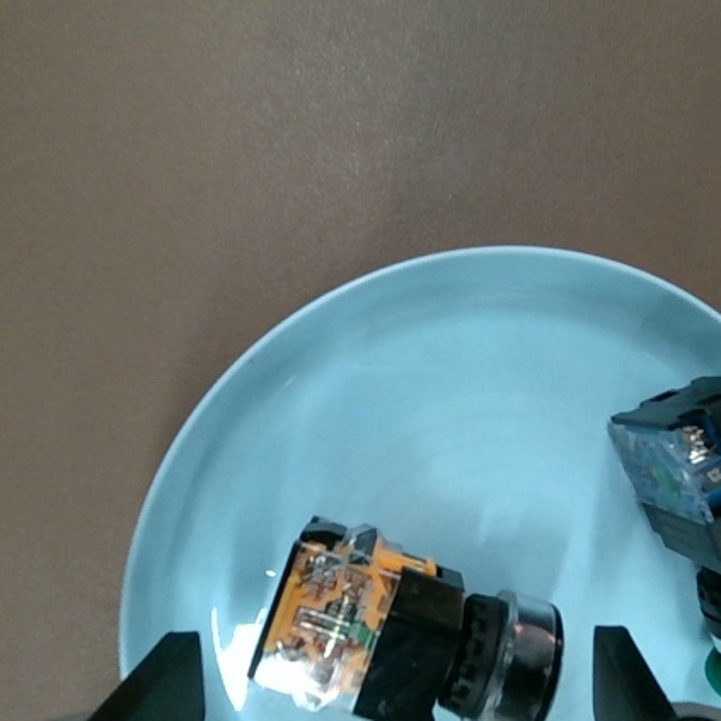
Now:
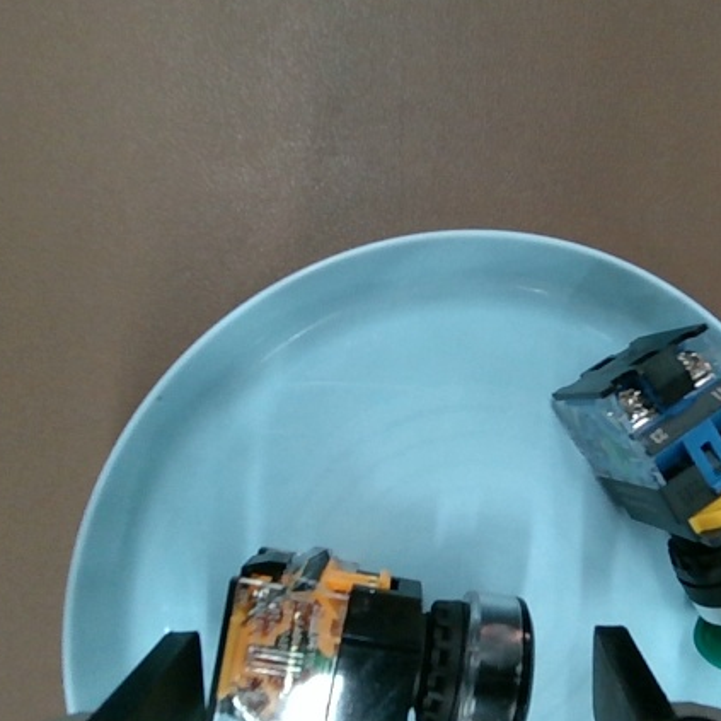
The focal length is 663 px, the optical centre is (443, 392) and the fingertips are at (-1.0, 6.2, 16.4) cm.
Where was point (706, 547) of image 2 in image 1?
out of view
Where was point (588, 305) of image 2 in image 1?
[656, 337]
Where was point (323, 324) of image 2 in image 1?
[403, 317]
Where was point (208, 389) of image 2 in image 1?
[289, 362]
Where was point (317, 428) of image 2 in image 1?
[383, 414]
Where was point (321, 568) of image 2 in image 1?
[372, 545]
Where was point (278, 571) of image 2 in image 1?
[332, 542]
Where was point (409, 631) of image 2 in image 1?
[450, 618]
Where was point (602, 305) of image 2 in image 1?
[669, 339]
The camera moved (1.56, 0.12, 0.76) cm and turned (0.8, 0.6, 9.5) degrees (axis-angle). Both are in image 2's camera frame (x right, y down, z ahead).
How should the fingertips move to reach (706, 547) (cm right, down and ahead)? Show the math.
Same point in image 1: out of view, so can't triangulate
Estimated depth ~ 14.8 cm
Right of the camera = (x - centre x) * depth / focal length = (706 - 443) * 14.8 / 663 = 5.9 cm
Down from the camera = (y - centre y) * depth / focal length = (547 - 392) * 14.8 / 663 = 3.5 cm
From the fingertips = (right, down, depth) - fingertips = (5.9, 3.5, 14.8) - (-1.0, 6.2, 16.4) = (6.9, -2.7, -1.6) cm
Between the fingers? no
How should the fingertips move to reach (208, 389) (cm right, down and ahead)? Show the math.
Same point in image 1: (289, 362)
Lens distortion: small
Without the rotation = (289, 362) rotated by (-0.8, -0.6, -9.5) degrees = (280, 398)
Shift in x = 280 - 208 = 72 px
Pixels from centre = 280 - 443 = -163 px
Depth = (focal length * move right - pixels from centre * move ahead) / shift = (663 * 1.56 - (-163) * 0.76) / 72 = (1034.28 - (-123.88)) / 72 = 1158.16 / 72 = 16.1 cm
Right of the camera = (x - centre x) * depth / focal length = (208 - 443) * 16.1 / 663 = -5.7 cm
Down from the camera = (y - centre y) * depth / focal length = (389 - 392) * 16.1 / 663 = -0.1 cm
From the fingertips = (right, down, depth) - fingertips = (-5.7, -0.1, 16.1) - (-1.0, 6.2, 16.4) = (-4.7, -6.3, -0.3) cm
Between the fingers? no
